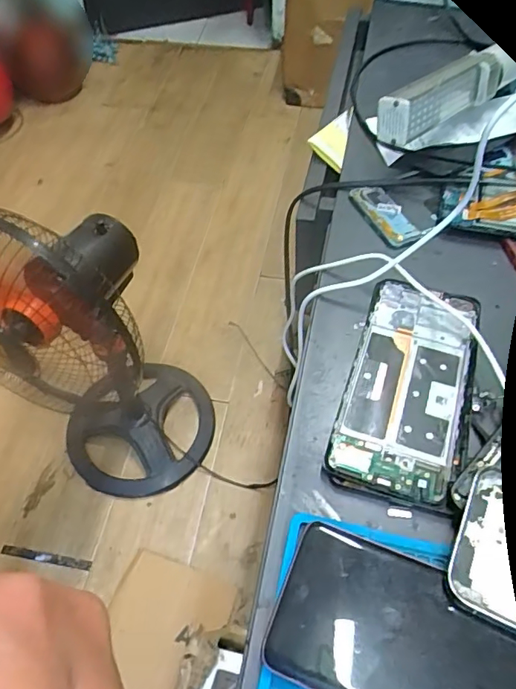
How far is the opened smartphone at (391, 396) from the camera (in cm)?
33.4
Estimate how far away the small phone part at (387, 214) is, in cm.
43.1
